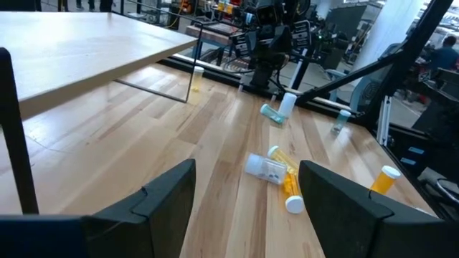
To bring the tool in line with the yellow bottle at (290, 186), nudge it right.
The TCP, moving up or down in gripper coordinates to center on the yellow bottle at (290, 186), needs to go 0.147 m down.
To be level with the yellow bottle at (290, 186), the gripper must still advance 0.210 m.
